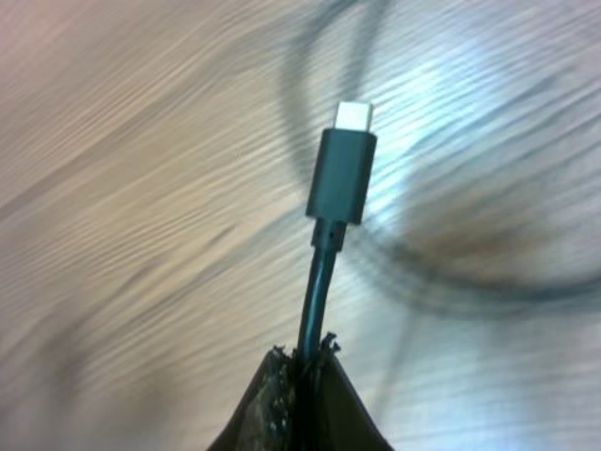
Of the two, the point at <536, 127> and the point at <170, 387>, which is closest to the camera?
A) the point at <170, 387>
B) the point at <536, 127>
B

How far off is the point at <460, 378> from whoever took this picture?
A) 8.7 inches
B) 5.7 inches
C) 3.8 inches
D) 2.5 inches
A

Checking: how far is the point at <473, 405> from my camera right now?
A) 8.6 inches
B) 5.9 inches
A

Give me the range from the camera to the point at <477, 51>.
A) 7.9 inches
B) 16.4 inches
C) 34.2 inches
A

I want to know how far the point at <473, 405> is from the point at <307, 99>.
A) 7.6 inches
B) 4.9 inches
A

